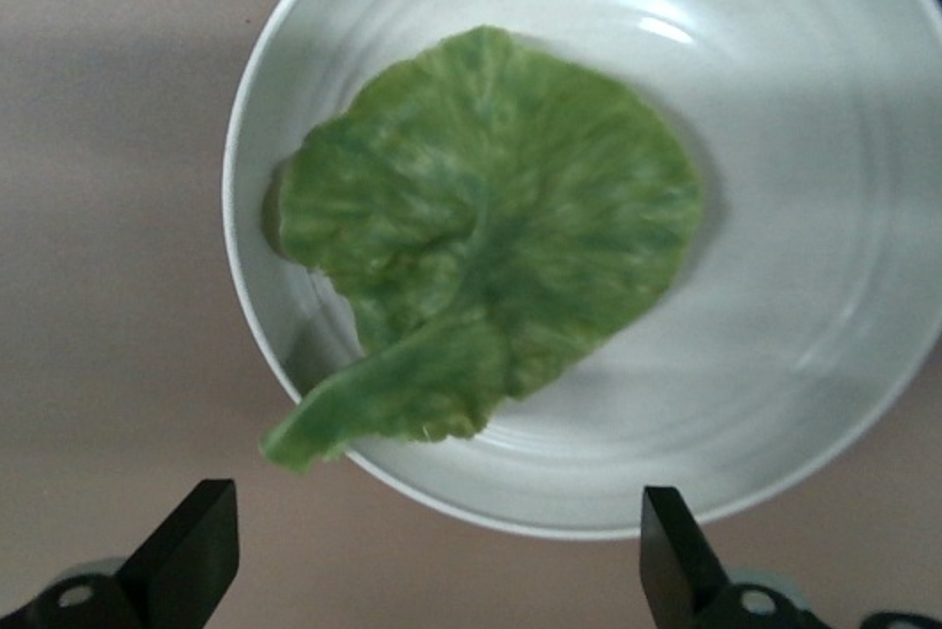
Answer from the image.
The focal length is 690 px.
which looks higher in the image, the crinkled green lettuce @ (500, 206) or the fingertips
the crinkled green lettuce @ (500, 206)
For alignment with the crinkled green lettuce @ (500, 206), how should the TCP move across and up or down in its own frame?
right by 1.5 centimetres; up by 7.4 centimetres
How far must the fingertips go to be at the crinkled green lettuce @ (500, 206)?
8.4 centimetres
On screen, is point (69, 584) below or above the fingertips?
below
